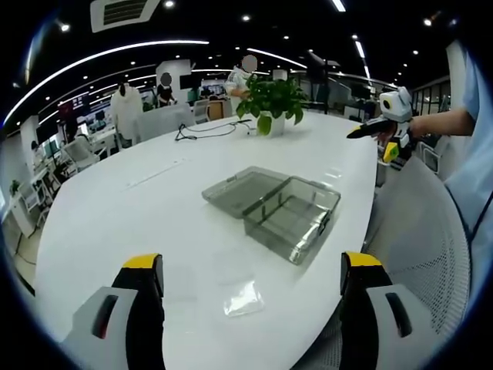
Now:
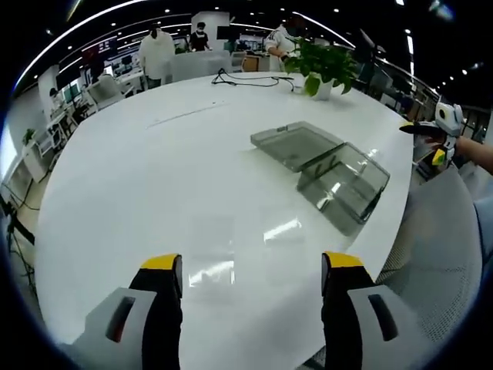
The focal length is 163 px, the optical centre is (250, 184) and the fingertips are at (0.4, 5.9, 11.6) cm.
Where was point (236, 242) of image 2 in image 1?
[195, 287]
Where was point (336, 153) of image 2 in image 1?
[282, 190]
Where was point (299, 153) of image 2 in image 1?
[243, 201]
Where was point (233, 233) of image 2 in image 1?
[193, 281]
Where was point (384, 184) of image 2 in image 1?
[333, 206]
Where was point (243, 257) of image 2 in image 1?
[202, 299]
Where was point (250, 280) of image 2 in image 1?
[210, 318]
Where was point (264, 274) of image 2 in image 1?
[221, 312]
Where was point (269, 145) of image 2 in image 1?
[218, 198]
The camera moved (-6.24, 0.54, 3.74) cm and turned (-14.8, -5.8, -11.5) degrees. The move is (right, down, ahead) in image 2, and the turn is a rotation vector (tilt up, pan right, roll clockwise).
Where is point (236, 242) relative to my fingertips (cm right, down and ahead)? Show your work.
Match in image 1: (195, 287)
Lens distortion: too large to triangulate
Estimated depth ≈ 18.6 cm
Right of the camera ≈ -1.7 cm
Down from the camera ≈ 7.0 cm
Offset = (right, down, depth) - fingertips = (-1.7, 7.0, 18.6) - (0.4, 5.9, 11.6) = (-2.1, 1.1, 7.0) cm
If I closed now, would that point be between the fingertips? no
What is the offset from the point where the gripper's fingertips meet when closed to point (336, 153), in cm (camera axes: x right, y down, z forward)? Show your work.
Match in image 1: (282, 190)
Lens distortion: too large to triangulate
Estimated depth ≈ 27.7 cm
Right of the camera ≈ 16.4 cm
Down from the camera ≈ -5.8 cm
Offset = (right, down, depth) - fingertips = (16.4, -5.8, 27.7) - (0.4, 5.9, 11.6) = (16.0, -11.7, 16.1) cm
If I closed now, would that point be between the fingertips? no
